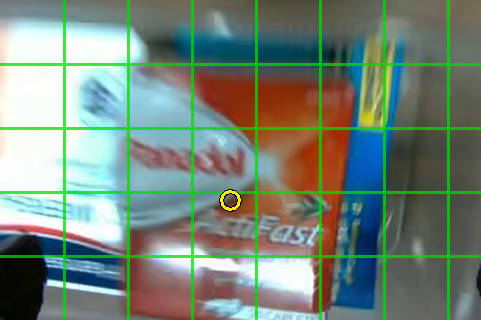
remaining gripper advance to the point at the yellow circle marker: 0.043 meters
